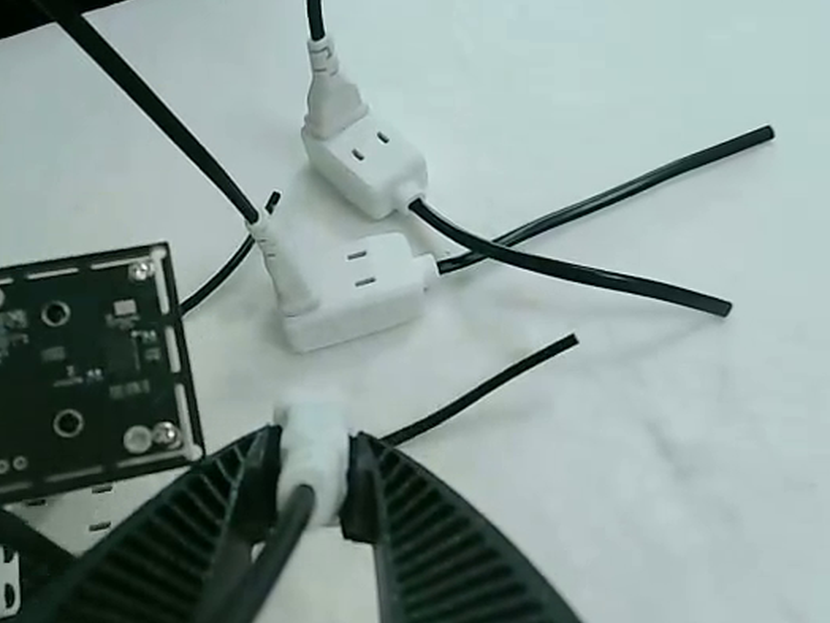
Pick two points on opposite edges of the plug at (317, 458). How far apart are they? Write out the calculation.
Actual size ≈ 1.2 cm
Endpoints: (281, 458), (347, 458)
Size in pixels = 347 - 281 = 66 px
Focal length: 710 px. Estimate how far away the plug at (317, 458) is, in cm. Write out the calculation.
Depth = focal length × actual size / size in pixels = 710 × 1.2 / 66 = 12.9 cm
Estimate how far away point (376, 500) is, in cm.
11.2
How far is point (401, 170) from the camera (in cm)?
28.0
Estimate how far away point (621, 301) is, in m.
0.255
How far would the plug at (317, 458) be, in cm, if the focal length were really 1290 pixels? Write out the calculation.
Depth = focal length × actual size / size in pixels = 1290 × 1.2 / 66 = 23.5 cm
